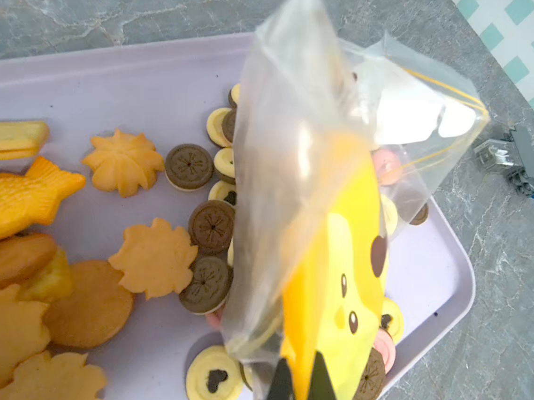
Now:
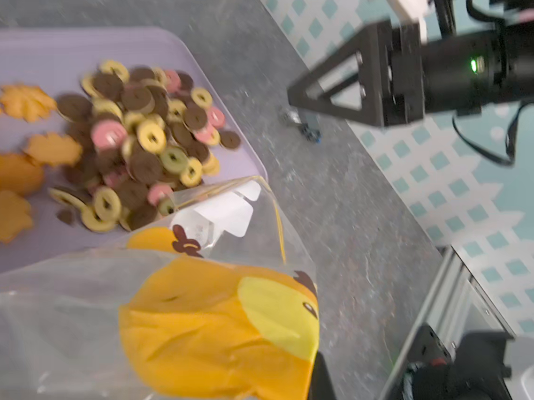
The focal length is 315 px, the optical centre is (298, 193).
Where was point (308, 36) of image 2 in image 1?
[502, 20]
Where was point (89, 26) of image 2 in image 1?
[217, 32]
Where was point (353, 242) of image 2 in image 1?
out of view
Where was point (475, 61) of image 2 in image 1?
out of view
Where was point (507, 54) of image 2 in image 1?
moved
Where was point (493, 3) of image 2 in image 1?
out of view
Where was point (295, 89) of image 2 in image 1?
moved
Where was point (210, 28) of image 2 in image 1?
[372, 21]
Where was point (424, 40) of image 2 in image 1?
out of view
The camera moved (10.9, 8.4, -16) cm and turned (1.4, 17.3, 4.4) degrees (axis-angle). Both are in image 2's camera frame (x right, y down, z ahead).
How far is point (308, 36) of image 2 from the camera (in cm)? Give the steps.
In image 1: (502, 20)
Lens distortion: small, but non-square pixels can throw off triangulation
Depth ≈ 68.9 cm
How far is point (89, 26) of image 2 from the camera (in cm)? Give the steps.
In image 1: (217, 32)
Lens distortion: small, but non-square pixels can throw off triangulation
Depth ≈ 40.7 cm
